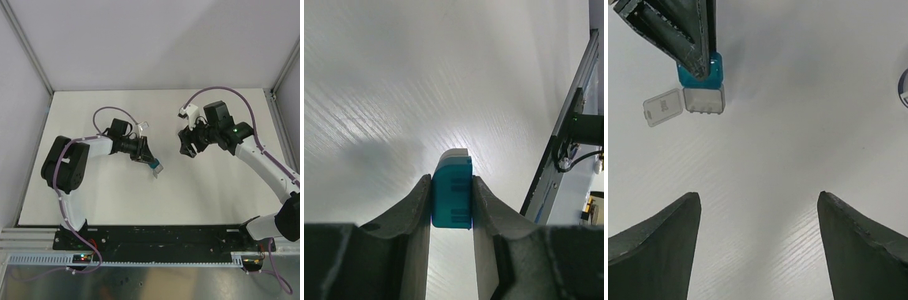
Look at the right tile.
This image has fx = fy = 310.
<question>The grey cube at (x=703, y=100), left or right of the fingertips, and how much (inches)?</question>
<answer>left: 2.1</answer>
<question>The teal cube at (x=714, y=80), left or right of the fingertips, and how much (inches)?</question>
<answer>left: 1.6</answer>
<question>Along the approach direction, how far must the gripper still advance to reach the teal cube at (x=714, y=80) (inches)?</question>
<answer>6.1</answer>
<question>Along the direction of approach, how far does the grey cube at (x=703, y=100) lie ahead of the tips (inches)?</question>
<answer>6.0</answer>
